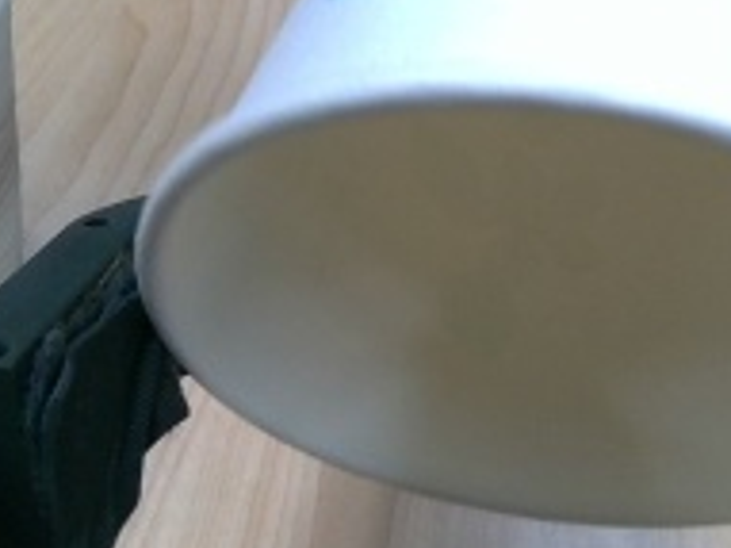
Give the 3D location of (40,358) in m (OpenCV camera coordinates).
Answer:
(-0.028, 0.007, 0.074)

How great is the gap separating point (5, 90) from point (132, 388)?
0.114 meters

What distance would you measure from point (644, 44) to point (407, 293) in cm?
3.0

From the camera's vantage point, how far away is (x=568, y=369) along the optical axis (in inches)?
2.97

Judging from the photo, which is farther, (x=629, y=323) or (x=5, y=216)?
(x=5, y=216)

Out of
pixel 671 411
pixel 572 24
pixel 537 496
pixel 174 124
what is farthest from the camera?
pixel 174 124

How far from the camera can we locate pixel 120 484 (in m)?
0.089

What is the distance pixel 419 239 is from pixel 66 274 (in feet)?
0.119

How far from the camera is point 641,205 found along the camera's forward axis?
5.9 cm

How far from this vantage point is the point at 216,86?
1.041ft

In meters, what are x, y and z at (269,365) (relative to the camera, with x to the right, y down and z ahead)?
(-0.009, 0.009, 0.083)

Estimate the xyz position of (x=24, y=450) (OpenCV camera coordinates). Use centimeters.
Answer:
(-2.8, 1.5, 7.3)

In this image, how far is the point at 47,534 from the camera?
7.6cm

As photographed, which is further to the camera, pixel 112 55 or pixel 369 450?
pixel 112 55

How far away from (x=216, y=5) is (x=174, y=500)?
0.214 metres

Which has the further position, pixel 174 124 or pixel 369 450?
pixel 174 124

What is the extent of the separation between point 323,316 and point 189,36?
0.918ft

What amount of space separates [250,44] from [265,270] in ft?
0.926

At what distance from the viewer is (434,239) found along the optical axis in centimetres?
6.8

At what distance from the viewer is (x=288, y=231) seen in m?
0.070

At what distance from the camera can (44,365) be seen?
0.242 ft

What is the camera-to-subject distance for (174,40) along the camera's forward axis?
12.91 inches

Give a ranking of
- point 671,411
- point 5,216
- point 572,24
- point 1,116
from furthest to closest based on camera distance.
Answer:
1. point 5,216
2. point 1,116
3. point 671,411
4. point 572,24
